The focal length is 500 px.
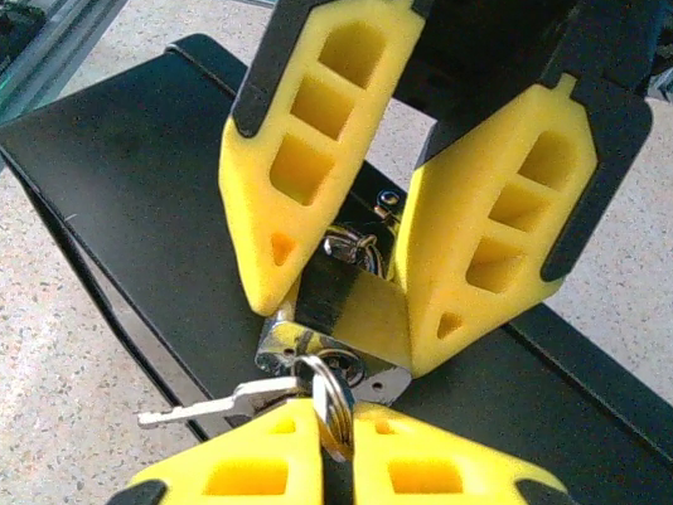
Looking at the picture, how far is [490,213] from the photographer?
0.335 ft

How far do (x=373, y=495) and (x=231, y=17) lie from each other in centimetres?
57.2

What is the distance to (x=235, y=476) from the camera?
7.2 centimetres

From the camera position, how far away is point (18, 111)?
0.411 m

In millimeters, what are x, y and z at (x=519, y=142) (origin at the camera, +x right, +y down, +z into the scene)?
(35, -21, 95)

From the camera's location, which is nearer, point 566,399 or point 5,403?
point 566,399

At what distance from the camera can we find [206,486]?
6.6 cm

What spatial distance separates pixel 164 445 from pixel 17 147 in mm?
187

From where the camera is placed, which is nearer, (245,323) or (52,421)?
(245,323)

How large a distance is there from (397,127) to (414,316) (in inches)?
15.61

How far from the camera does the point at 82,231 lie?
13.2cm

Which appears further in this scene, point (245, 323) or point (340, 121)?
point (245, 323)

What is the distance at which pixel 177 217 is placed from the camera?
0.450 ft

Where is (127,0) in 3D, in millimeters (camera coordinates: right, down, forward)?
(-229, -277, 531)

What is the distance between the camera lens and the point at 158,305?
12.2 cm

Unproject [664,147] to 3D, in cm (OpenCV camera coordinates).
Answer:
(36.6, -11.7, 54.7)

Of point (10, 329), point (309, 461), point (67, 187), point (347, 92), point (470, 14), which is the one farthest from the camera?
point (10, 329)

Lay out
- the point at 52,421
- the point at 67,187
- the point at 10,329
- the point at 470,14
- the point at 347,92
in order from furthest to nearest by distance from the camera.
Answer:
the point at 10,329
the point at 52,421
the point at 67,187
the point at 470,14
the point at 347,92

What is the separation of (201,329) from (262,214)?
0.142 ft

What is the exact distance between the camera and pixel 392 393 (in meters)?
0.105

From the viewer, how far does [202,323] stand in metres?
0.121

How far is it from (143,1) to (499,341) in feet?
1.813

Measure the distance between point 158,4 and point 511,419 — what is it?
563 millimetres
